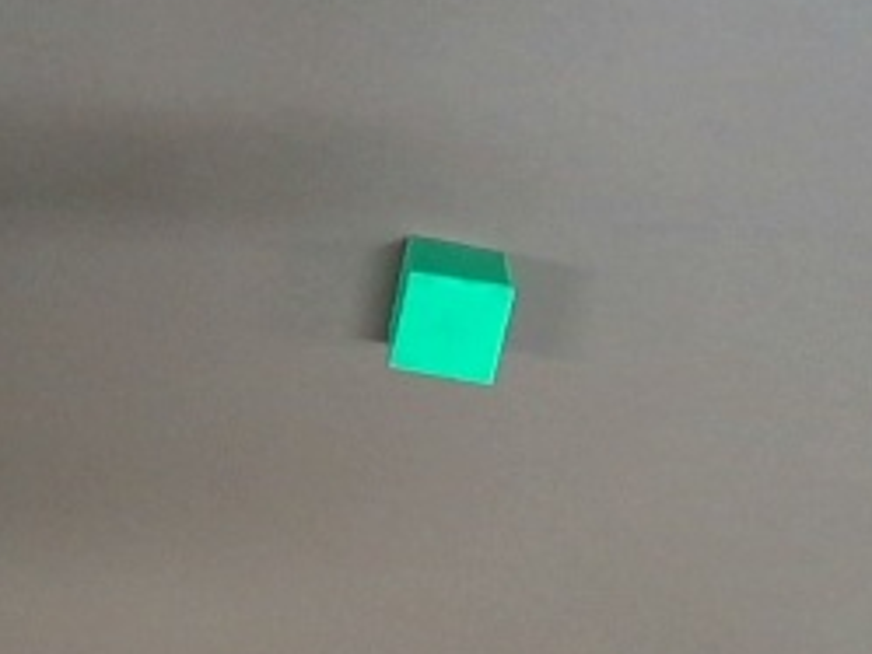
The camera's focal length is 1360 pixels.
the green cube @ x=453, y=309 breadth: 40mm.
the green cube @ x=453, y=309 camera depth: 447mm.
